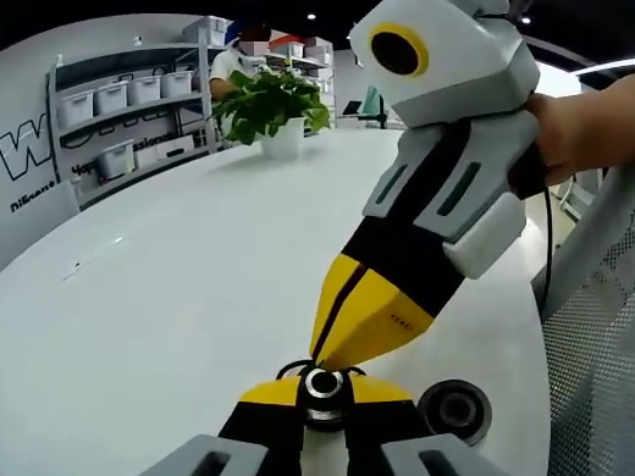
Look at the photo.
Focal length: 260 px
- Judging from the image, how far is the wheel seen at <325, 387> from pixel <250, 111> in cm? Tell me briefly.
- 75.5cm or so.
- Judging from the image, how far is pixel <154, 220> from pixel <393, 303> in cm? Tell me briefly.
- 49.2cm or so.
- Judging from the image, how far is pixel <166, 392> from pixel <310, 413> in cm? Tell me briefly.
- 10.3cm or so.
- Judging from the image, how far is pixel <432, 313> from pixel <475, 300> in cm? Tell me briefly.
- 13.8cm or so.
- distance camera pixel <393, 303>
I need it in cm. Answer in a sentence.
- Its depth is about 7.9cm.
